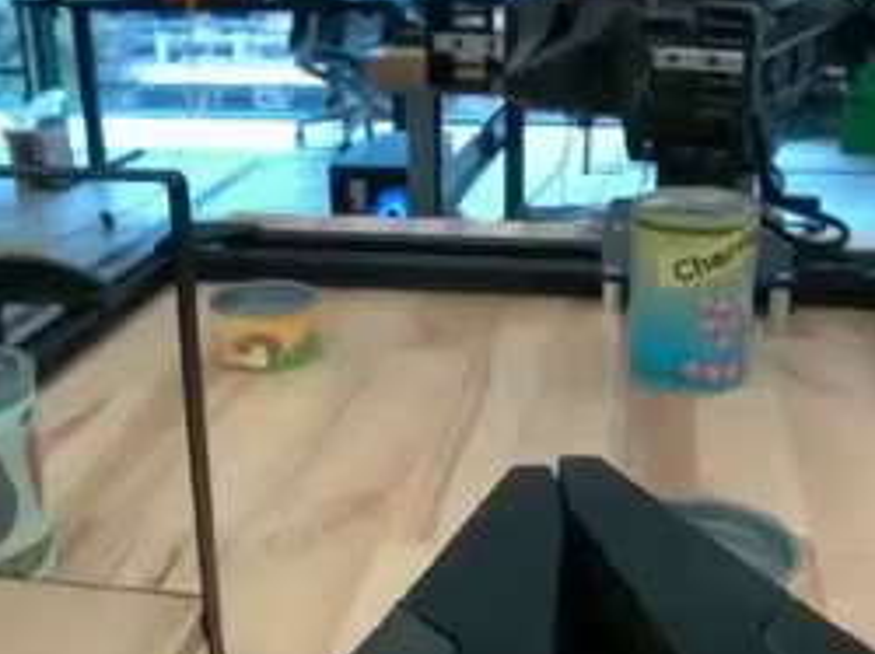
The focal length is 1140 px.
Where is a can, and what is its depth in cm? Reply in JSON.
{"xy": [694, 225], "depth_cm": 58.1}
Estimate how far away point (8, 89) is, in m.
4.557
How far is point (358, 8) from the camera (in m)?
3.650
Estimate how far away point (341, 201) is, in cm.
277.2
